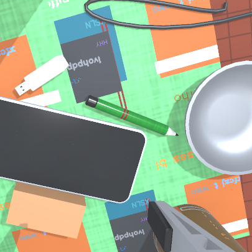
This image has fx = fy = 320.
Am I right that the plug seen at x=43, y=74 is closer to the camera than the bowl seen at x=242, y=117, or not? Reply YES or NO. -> YES
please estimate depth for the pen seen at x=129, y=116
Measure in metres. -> Approx. 0.301 metres
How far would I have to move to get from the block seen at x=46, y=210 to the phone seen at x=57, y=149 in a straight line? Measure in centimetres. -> Approx. 5.6 centimetres
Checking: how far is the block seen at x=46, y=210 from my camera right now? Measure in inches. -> Approx. 11.3 inches
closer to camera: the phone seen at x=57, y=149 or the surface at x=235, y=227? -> The phone seen at x=57, y=149
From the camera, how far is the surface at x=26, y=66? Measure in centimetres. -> Approx. 28.4 centimetres
